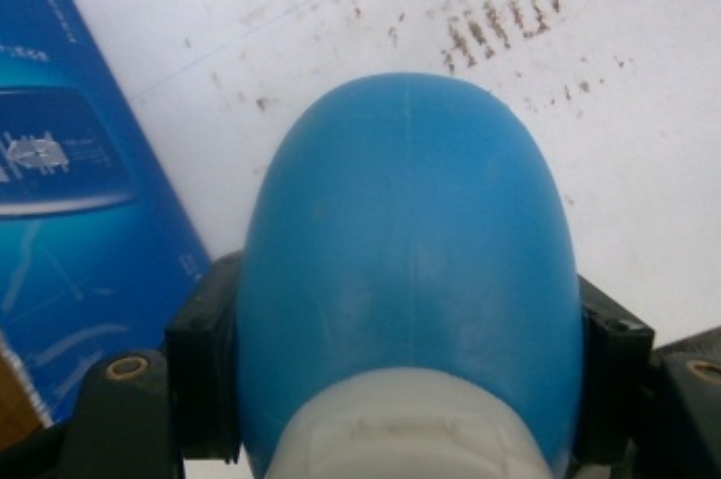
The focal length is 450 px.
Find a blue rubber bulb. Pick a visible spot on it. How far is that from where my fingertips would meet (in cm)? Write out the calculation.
Where the fingertips would meet: pixel (376, 280), depth: about 11.4 cm
Blue rubber bulb: pixel (409, 271), depth: about 6.9 cm
Ahead = object depth - fingertip depth = 6.9 - 11.4 = -4.5 cm
Right of the fingertips: about 0.1 cm
Down from the fingertips: about -0.4 cm
Distance = sqrt(ahead^2 + right^2 + down^2) = sqrt((-4.5)^2 + 0.1^2 + (-0.4)^2) = 4.5 cm
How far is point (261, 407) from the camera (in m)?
0.074
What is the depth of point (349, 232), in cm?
7.2
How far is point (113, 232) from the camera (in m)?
0.227
